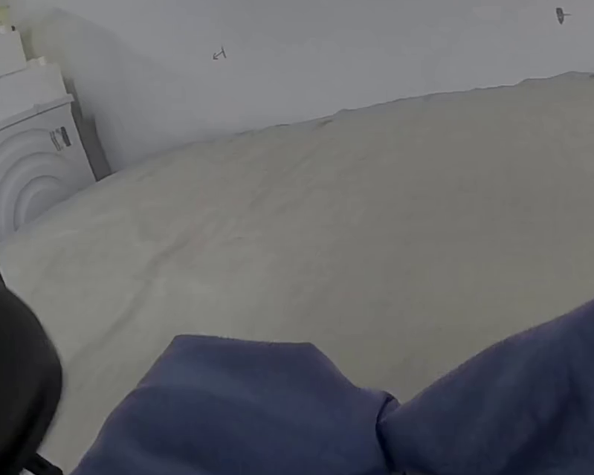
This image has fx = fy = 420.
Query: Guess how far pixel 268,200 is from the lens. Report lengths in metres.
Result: 0.432 metres.
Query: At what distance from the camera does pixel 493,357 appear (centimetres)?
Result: 10.7 centimetres.
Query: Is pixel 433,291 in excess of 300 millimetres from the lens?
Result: Nope.
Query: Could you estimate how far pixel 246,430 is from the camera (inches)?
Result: 4.7 inches.
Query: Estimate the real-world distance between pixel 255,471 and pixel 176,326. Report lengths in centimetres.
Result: 16.1 centimetres.
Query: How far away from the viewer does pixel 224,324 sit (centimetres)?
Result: 24.4 centimetres.
